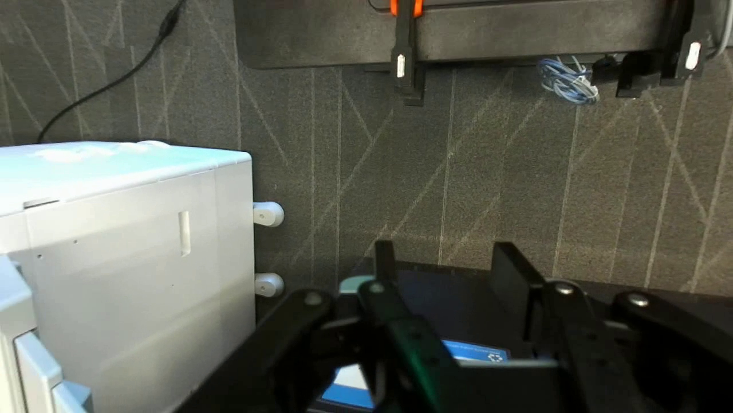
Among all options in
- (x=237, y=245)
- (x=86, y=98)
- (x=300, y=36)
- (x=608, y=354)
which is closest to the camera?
(x=608, y=354)

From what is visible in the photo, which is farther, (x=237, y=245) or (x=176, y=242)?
(x=237, y=245)

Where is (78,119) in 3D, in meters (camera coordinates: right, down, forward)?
(-0.953, -0.294, 1.384)

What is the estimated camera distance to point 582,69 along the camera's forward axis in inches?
28.75

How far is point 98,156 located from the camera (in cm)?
96.5

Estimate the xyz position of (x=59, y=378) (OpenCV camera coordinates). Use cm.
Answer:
(-30.0, 16.5, 41.0)

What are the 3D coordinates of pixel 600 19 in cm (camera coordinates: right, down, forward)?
(20.5, -16.7, 37.1)

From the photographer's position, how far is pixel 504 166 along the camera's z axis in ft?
3.66

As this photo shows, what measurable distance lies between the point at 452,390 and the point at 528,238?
1145 millimetres

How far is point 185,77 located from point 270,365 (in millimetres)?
1354

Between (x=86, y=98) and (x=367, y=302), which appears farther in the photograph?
(x=86, y=98)

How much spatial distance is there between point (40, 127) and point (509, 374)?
178.6cm

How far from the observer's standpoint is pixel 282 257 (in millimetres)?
1326

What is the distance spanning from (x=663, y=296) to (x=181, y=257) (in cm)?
116.4

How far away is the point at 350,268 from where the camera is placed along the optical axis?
127.9 cm

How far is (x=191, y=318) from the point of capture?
100.1 cm

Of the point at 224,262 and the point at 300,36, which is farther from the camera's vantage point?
the point at 224,262

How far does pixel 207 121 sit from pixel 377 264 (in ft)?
4.16

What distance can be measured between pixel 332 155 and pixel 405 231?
304 mm

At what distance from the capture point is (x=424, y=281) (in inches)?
42.44

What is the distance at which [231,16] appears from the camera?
3.900 feet

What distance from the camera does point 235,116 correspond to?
4.128 feet

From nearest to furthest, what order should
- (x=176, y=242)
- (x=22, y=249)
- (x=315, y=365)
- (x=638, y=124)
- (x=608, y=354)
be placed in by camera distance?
(x=608, y=354) → (x=315, y=365) → (x=22, y=249) → (x=176, y=242) → (x=638, y=124)
